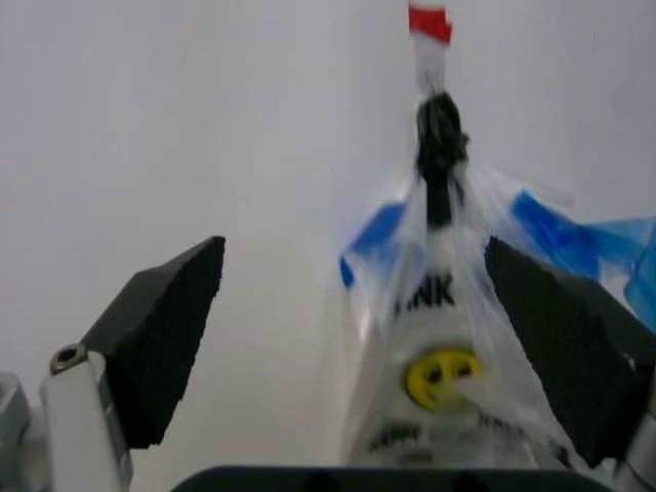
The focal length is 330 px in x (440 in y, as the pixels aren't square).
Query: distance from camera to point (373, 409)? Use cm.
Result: Looks like 40.4 cm.
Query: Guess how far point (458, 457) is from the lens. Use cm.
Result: I'd estimate 41.0 cm.
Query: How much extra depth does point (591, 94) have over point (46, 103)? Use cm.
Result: I'd say 16.0 cm.
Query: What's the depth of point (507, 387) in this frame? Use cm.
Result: That's 39.6 cm.
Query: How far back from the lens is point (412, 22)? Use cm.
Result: Approximately 39.7 cm.
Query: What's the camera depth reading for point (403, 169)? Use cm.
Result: About 40.6 cm from the camera.
